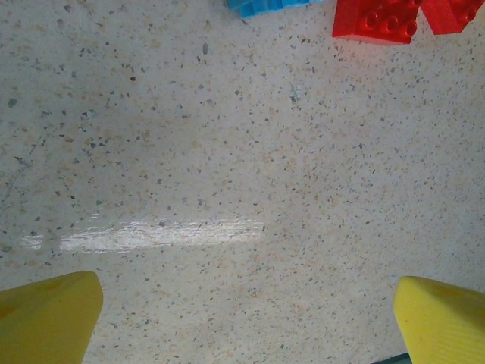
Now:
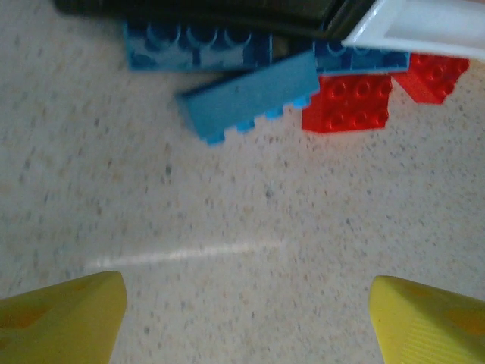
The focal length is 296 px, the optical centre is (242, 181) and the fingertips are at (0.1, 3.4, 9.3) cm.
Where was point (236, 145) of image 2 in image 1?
[272, 37]
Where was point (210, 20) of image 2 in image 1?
out of view
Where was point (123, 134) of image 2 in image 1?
out of view
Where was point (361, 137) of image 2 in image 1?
[382, 59]
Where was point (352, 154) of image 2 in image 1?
[373, 75]
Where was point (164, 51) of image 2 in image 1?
out of view
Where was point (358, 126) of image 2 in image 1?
[388, 33]
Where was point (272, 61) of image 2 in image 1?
out of view
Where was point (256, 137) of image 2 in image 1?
[290, 34]
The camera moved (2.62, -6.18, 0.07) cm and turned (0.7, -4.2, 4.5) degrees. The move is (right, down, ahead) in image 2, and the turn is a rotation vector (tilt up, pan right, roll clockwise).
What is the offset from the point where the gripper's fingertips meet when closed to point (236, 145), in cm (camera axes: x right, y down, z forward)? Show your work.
In image 1: (272, 37)
Lens distortion: small
With the camera's turn undone = (272, 37) rotated by (-0.7, 4.2, -4.5) degrees = (283, 37)
Disparity in y = 37 - 145 = -108 px
Pixels from centre = 37 - 181 = -144 px
Depth = (focal length * move down - pixels from centre * move ahead) / disparity = (296 * (-6.18) - (-144) * 0.07) / (-108) = (-1829.28 - (-10.08)) / (-108) = -1819.2 / (-108) = 16.8 cm
Right of the camera = (x - centre x) * depth / focal length = (236 - 242) * 16.8 / 296 = -0.3 cm
Down from the camera = (y - centre y) * depth / focal length = (145 - 181) * 16.8 / 296 = -2.0 cm
From the fingertips = (right, down, depth) - fingertips = (-0.3, -2.0, 16.8) - (0.1, 3.4, 9.3) = (-0.4, -5.4, 7.5) cm
Is that point where the fingertips would close? no
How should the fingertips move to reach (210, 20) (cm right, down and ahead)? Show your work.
In image 1: out of view, so can't triangulate
Depth by eye ~ 11.3 cm
Right of the camera = (x - centre x) * depth / focal length = (210 - 242) * 11.3 / 296 = -1.2 cm
Down from the camera = (y - centre y) * depth / focal length = (20 - 181) * 11.3 / 296 = -6.1 cm
From the fingertips = (right, down, depth) - fingertips = (-1.2, -6.1, 11.3) - (0.1, 3.4, 9.3) = (-1.3, -9.5, 2.0) cm
Is that point where the fingertips would close? no
